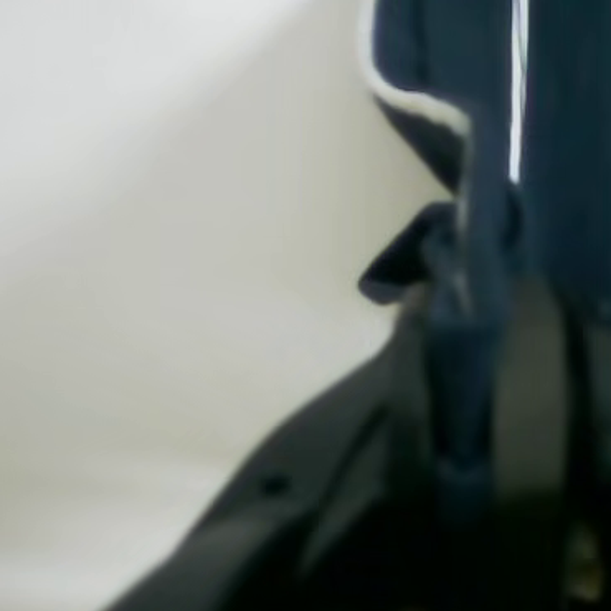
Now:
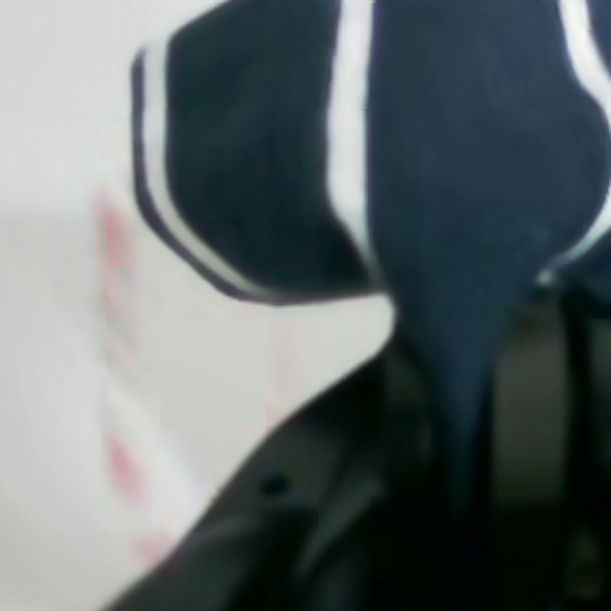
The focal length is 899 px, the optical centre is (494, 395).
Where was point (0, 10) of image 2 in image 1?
out of view
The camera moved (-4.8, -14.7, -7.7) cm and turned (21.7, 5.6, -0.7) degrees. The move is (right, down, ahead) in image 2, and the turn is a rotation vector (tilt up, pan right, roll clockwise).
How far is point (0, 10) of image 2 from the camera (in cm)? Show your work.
Match in image 1: out of view, so can't triangulate
Estimated depth ~ 49.4 cm
